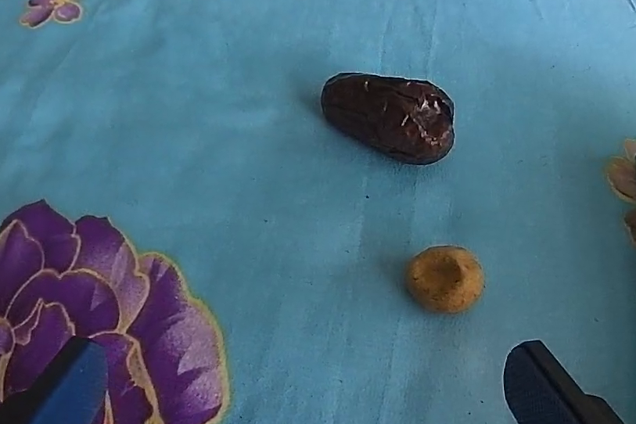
Question: If pixel rows were numbered from the bottom of the photo upward, which of the dark wrinkled date or the small tan fruit at (445,278) would sit on a lower-numbered row?
Answer: the small tan fruit

Question: A puck slides from the small tan fruit at (445,278) horizontally toward the right border of the image. Will it go over the image's central vertical line?
Answer: no

Question: With sorted(objs, key=lambda o: o.x), would the small tan fruit at (445,278) appear after or before a detection at the image's centre column?
Answer: after

